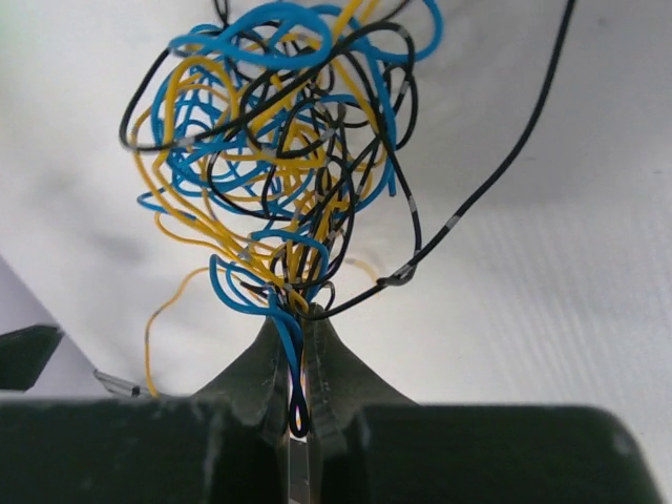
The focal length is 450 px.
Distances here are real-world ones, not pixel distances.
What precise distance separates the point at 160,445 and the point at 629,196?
0.453 feet

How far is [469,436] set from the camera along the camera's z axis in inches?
1.26

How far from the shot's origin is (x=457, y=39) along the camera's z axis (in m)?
0.128

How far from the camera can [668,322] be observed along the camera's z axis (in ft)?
0.474

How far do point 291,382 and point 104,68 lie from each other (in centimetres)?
21.5

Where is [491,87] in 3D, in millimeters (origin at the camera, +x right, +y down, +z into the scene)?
(44, -46, 131)

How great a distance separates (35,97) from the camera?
0.285 m

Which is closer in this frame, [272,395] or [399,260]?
[272,395]

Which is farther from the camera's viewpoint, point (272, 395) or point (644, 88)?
point (644, 88)

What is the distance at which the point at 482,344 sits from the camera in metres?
0.195

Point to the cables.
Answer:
(278,158)

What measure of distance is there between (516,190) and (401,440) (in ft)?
0.424

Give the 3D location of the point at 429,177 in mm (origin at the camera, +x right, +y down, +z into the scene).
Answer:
(32, -26, 160)

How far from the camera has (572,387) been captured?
181mm

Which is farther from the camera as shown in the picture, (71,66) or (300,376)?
(71,66)

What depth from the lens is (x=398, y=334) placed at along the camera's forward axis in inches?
8.74

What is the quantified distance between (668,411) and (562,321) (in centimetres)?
4.6

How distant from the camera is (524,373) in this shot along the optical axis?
0.626ft
